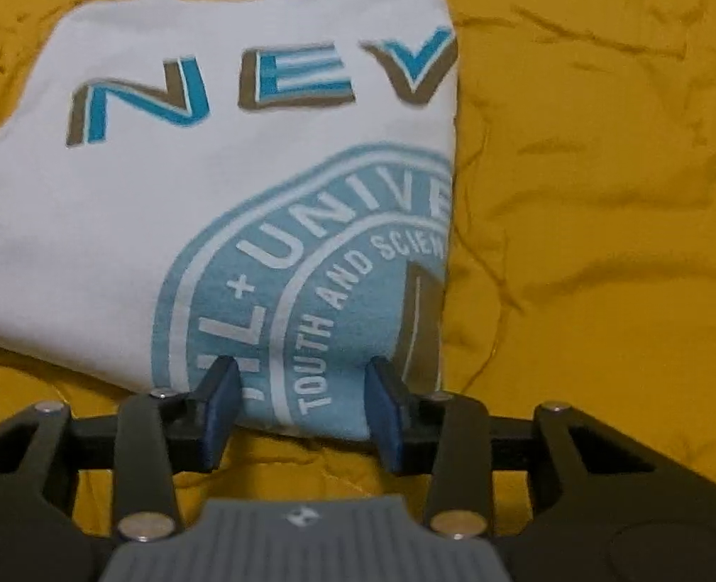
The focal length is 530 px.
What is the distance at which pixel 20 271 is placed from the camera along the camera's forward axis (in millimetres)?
170

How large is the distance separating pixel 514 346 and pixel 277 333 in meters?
0.09

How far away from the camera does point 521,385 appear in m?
0.18

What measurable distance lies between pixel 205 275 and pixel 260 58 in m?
0.16

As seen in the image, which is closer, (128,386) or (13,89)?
(128,386)

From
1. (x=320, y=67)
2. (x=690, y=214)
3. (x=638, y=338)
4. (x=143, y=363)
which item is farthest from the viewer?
(x=320, y=67)

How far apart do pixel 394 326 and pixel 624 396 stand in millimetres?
86

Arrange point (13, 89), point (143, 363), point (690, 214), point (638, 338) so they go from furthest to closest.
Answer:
point (13, 89) > point (690, 214) > point (638, 338) > point (143, 363)

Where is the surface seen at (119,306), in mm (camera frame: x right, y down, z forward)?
(-79, 6, 164)

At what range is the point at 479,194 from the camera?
0.23 metres

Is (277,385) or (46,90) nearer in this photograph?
(277,385)

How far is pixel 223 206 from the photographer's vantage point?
190 millimetres

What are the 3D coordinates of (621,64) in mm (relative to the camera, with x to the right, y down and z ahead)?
(194, -157, 323)

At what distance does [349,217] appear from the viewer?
18.7 cm

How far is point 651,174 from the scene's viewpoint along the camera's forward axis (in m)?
0.24

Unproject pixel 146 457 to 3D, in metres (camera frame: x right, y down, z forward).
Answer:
(-0.032, 0.026, 0.074)

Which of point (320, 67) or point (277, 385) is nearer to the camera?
point (277, 385)

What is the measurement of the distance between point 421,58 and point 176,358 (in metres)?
0.19

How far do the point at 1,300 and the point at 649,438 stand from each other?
0.24 m

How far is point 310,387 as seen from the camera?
163 millimetres

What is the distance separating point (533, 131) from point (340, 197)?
0.13 metres

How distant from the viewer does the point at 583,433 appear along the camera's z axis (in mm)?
87

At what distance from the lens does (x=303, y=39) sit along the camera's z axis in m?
0.28
